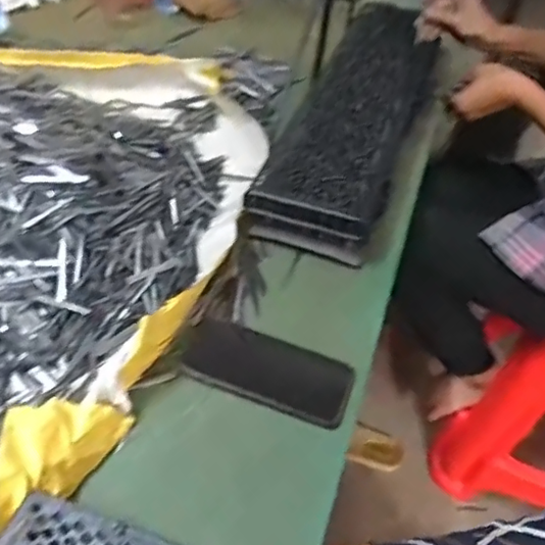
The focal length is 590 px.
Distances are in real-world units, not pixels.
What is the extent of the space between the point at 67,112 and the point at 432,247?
577 mm

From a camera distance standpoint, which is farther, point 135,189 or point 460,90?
point 460,90

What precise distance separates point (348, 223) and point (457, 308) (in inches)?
14.28

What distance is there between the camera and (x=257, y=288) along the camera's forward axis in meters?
0.685

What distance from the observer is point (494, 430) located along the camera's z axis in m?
1.083

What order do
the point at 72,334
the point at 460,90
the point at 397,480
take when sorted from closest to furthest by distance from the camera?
1. the point at 72,334
2. the point at 460,90
3. the point at 397,480

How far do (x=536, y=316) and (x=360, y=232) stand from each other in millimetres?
338

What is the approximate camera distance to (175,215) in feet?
2.328

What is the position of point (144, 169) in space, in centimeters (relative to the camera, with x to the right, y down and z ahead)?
(-15.7, -12.5, 73.1)

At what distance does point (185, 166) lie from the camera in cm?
77.6

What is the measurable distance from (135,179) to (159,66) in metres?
0.275

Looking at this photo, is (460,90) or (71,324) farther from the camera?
(460,90)

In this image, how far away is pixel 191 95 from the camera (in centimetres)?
94.7

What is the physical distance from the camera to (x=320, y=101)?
80.1cm

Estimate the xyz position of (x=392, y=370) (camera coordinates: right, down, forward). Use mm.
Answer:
(278, 228, 1369)

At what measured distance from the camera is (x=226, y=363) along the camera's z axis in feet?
2.082

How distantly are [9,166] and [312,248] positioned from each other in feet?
1.178

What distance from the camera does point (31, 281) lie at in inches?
23.30

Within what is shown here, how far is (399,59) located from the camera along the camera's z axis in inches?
38.28

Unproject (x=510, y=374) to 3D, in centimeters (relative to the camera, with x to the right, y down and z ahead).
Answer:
(41.0, 17.5, 101.7)

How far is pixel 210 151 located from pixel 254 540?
1.749ft

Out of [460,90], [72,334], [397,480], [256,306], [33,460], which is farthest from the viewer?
[397,480]

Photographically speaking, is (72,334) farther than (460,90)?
No
